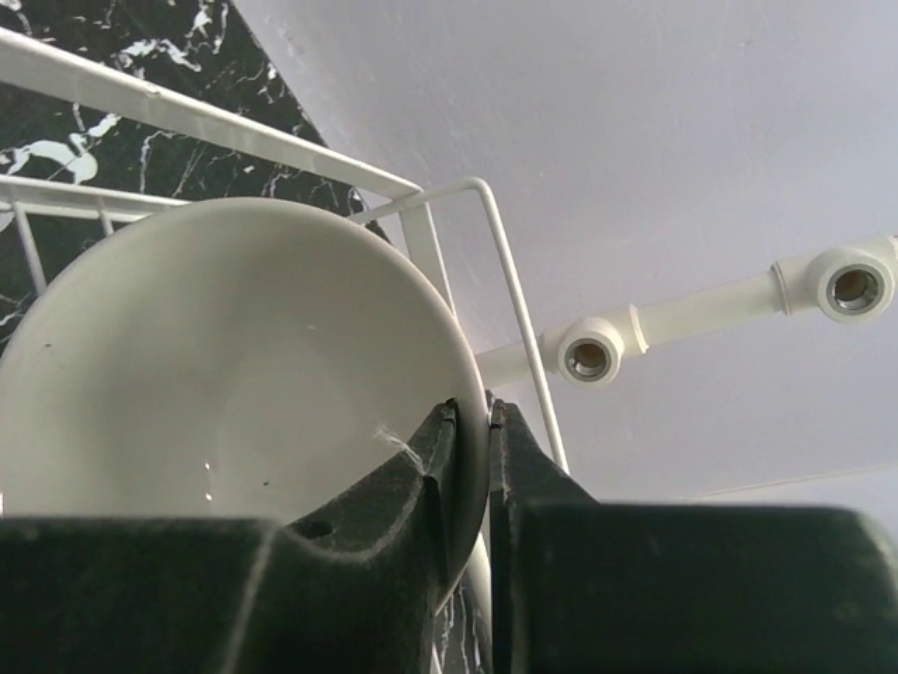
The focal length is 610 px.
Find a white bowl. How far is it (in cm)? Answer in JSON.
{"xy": [242, 344], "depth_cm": 15.8}
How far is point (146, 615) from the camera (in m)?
0.030
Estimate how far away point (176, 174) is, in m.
0.281
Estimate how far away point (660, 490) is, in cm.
82.8
